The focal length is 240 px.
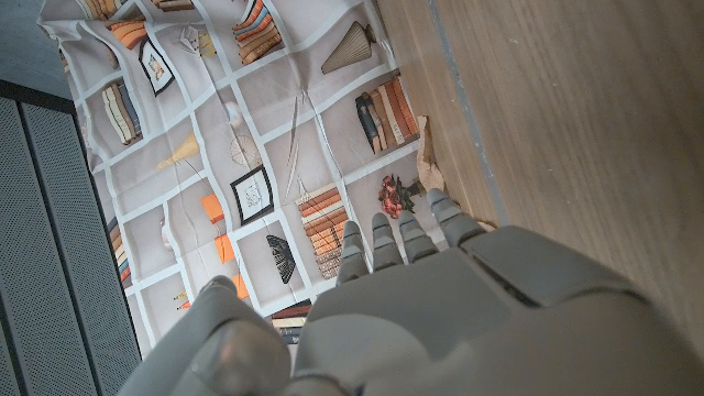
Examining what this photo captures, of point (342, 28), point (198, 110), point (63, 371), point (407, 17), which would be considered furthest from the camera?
point (63, 371)

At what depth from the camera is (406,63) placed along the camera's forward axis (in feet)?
1.482

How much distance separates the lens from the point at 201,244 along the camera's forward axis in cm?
61.6

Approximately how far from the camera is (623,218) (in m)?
0.125

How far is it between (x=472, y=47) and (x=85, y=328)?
5.358 ft

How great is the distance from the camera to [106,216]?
2.210ft

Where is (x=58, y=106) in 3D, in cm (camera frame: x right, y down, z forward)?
(-148.1, -46.2, 126.0)

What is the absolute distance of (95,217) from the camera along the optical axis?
1.247 meters

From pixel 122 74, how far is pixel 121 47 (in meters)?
0.061

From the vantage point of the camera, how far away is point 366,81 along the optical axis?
21.23 inches

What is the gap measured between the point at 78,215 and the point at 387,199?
5.033 ft

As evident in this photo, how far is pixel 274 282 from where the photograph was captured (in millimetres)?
583

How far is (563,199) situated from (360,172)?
40.9 centimetres

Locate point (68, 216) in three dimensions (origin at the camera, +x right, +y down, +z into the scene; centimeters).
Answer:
(-130.8, 5.3, 115.2)

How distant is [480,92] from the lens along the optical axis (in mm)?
227

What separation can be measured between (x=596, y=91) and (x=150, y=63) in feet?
2.873

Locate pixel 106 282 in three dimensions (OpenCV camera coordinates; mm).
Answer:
(-1167, 349, 1187)

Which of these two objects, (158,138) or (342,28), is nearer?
(342,28)

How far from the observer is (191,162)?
61.5 centimetres

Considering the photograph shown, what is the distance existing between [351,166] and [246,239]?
0.300m

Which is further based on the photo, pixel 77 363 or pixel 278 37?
pixel 77 363

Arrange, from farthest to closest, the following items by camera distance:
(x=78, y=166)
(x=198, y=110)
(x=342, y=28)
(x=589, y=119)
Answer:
(x=78, y=166) > (x=198, y=110) > (x=342, y=28) > (x=589, y=119)

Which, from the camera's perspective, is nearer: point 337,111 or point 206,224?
point 337,111
